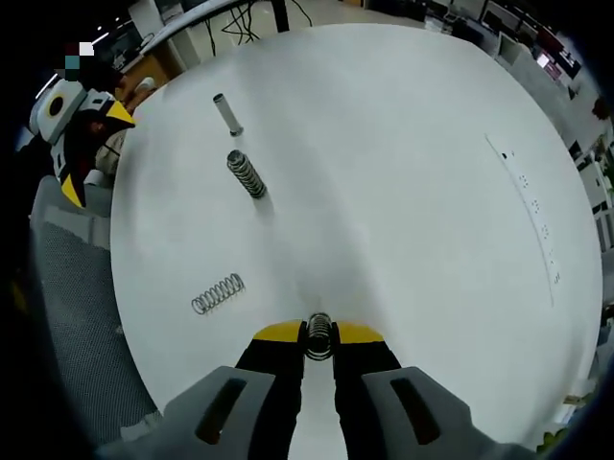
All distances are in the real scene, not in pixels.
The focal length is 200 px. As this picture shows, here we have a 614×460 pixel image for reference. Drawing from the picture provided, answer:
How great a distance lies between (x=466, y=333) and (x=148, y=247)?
13.69 inches

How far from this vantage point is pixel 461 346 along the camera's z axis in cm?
13.4

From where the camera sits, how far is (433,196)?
0.172 meters

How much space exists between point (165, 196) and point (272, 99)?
0.180 metres

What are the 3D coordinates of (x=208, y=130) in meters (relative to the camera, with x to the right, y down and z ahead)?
(-0.136, -0.133, 0.209)

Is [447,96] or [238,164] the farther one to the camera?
[447,96]

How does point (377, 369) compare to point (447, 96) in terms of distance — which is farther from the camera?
point (447, 96)

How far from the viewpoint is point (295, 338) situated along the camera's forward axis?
0.277ft

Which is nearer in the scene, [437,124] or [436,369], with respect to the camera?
[436,369]

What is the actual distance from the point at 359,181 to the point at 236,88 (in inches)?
9.37

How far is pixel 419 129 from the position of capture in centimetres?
19.3

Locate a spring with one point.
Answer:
(318, 339)

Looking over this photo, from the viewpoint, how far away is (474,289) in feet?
0.482

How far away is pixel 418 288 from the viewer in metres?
0.152

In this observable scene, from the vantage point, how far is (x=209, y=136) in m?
0.206

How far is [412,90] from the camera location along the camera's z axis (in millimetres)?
213

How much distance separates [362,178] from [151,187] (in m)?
0.257

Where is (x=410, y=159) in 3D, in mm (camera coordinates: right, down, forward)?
(98, -77, 183)
